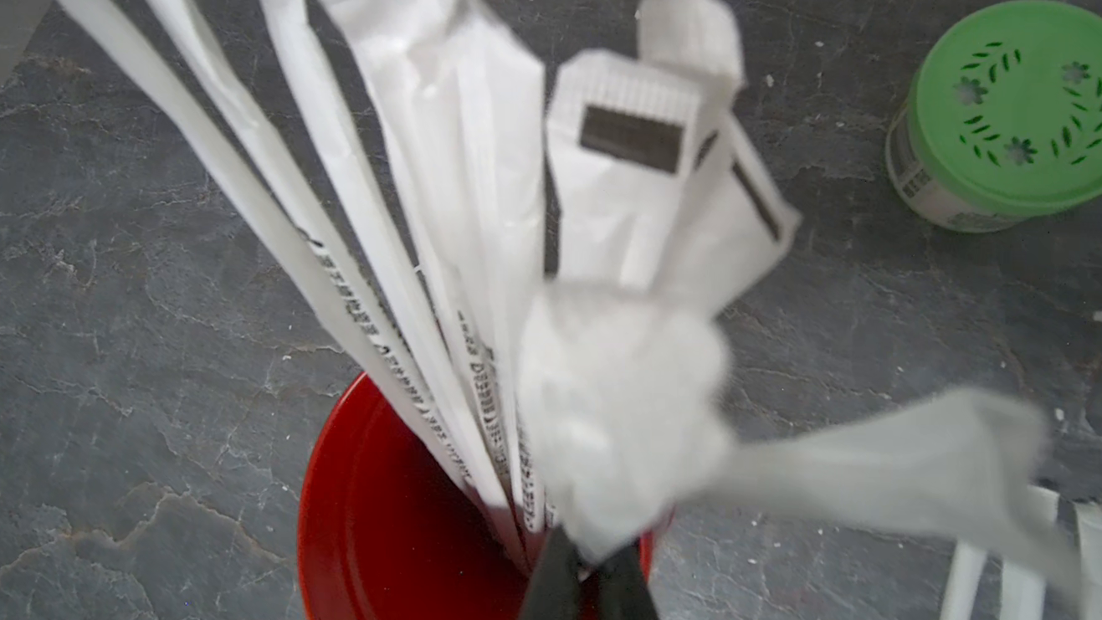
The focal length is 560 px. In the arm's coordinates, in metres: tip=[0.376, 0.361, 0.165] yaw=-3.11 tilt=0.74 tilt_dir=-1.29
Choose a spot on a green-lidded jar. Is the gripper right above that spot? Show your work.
Green-lidded jar: pixel (1023, 124)
Where the gripper would land: (598, 552)
Offset right in the image ~ 0.121 m
Offset up in the image ~ 0.104 m
Image right, in the arm's axes = (cos(yaw), sin(yaw)) = (cos(-3.11), sin(-3.11)) = (-1.000, -0.032)
Image up, in the arm's axes = (-sin(yaw), cos(yaw)) = (0.032, -1.000)
Move = offset right * image right + offset up * image up = 0.121 * (-1.000, -0.032) + 0.104 * (0.032, -1.000) = (-0.118, -0.108) m
New position = tip + move = (0.376, 0.361) + (-0.118, -0.108) = (0.258, 0.253) m
Length of the move = sqrt((-0.118)**2 + (-0.108)**2) = 0.160 m
Lined up (within 0.02 m)? 0.160 >= 0.02, so no
